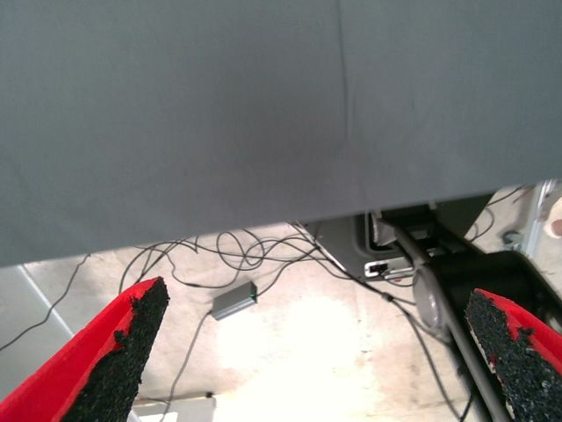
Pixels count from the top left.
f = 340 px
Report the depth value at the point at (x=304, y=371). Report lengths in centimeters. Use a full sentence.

Relative to the camera, the point at (x=304, y=371) sits at a depth of 188.2 centimeters.

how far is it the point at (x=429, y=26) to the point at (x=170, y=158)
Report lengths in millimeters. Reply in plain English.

Straight-line distance, the point at (x=429, y=26) to the point at (x=170, y=158): 196 millimeters.

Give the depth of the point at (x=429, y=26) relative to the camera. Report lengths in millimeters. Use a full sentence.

From the lens, the point at (x=429, y=26) is about 214 millimeters away.

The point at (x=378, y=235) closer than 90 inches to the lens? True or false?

True

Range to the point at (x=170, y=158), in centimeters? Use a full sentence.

Looking through the camera, the point at (x=170, y=158) is about 25.0 centimeters away.

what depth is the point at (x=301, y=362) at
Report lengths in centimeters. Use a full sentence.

Along the camera's viewing axis, the point at (x=301, y=362) is 183.4 centimeters out.

